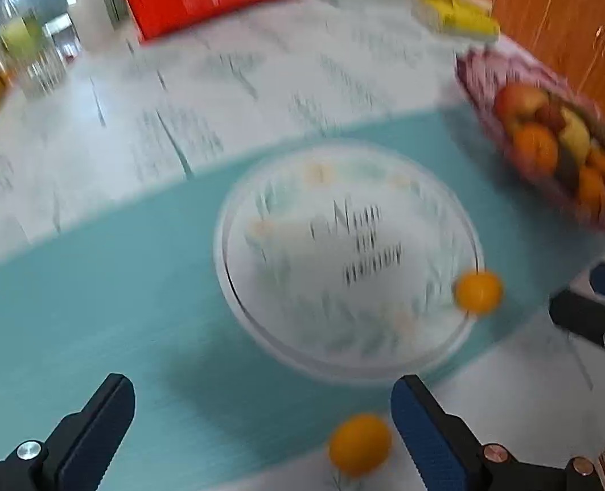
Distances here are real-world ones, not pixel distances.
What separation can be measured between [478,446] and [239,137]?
0.295 meters

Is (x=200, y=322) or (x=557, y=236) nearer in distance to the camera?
(x=200, y=322)

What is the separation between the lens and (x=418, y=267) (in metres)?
0.239

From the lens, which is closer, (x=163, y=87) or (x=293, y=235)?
(x=293, y=235)

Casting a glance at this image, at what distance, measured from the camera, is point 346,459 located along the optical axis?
0.492 ft

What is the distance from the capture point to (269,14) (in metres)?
0.483

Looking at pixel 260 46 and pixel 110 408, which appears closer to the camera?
pixel 110 408

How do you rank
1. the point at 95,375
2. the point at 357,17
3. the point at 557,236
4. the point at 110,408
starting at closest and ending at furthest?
the point at 110,408 → the point at 95,375 → the point at 557,236 → the point at 357,17

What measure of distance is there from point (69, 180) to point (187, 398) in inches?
9.28

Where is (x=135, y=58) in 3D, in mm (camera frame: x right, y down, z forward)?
(-224, -274, 405)

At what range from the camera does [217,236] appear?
9.64 inches

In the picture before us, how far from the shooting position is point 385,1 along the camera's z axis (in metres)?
0.545

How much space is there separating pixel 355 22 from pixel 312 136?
32.0 cm

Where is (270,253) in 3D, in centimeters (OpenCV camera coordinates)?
(-2.2, 0.5, 23.9)

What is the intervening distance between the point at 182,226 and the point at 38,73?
401 millimetres

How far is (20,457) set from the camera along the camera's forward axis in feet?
0.166

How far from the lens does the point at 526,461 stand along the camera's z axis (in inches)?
6.50

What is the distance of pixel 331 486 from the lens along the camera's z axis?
161mm

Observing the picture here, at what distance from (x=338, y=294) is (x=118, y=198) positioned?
19.4 cm

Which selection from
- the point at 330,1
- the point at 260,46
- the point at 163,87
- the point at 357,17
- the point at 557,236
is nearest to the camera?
the point at 557,236

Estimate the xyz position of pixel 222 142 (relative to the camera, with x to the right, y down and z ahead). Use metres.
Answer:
(-0.070, -0.094, 0.299)

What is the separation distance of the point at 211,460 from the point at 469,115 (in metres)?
0.410

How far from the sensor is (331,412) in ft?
0.605
